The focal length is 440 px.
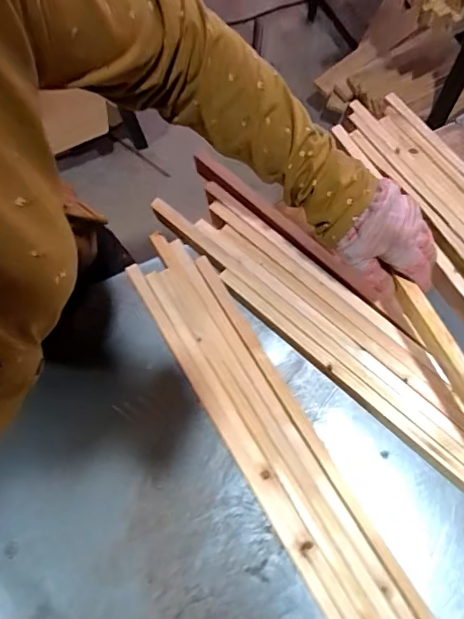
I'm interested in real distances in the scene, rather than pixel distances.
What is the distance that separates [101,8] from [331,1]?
65.05 inches

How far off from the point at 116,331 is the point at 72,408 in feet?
0.342

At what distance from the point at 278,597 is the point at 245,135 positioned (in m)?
0.460

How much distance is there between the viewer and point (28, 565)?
49.0cm

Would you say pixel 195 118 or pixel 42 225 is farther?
pixel 195 118

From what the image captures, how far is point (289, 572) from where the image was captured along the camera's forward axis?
45.8 centimetres

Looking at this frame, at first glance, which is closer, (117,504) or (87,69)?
(87,69)

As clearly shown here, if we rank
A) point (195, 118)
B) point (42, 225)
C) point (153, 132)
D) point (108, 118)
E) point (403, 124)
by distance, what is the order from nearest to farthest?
point (42, 225) → point (195, 118) → point (403, 124) → point (108, 118) → point (153, 132)

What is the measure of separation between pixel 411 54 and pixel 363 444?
1297mm

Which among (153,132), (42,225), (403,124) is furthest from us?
(153,132)

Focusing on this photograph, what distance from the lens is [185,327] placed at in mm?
519

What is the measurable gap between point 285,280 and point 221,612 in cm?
37.0

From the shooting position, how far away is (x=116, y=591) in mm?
470

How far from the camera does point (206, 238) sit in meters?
0.551

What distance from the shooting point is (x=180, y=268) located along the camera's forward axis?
541mm

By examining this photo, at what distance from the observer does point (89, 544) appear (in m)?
0.492

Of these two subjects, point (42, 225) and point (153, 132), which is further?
point (153, 132)

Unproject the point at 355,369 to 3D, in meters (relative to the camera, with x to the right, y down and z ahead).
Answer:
(0.140, 0.069, 0.482)

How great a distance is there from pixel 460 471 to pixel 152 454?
1.128ft

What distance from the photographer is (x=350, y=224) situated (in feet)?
1.341

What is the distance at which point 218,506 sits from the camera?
49.0 centimetres

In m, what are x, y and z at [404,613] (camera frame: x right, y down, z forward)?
(0.170, 0.301, 0.404)

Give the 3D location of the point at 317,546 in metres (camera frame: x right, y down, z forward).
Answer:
(0.087, 0.241, 0.428)
